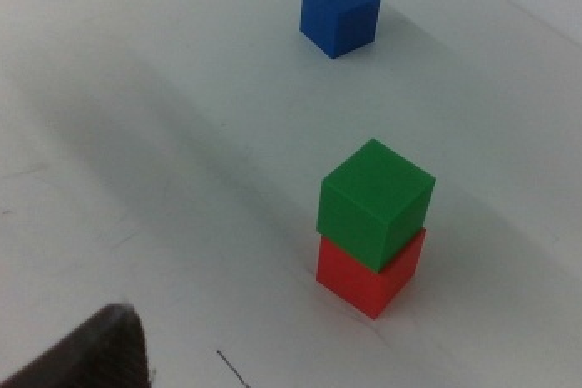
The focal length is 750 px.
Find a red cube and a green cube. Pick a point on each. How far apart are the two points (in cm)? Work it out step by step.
Red cube: pixel (367, 288), depth ≈ 48.2 cm
Green cube: pixel (378, 188), depth ≈ 44.6 cm
Difference in the image plane ≈ 6.6 cm
Depth difference = 48.2 - 44.6 = 3.6 cm
Total distance = √(difference in the image plane² + depth difference²) = √(6.6² + 3.6²) = 7.5 cm
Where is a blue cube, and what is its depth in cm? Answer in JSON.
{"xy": [342, 2], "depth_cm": 65.2}
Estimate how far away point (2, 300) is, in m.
0.477
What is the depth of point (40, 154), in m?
0.563
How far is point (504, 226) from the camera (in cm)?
56.7
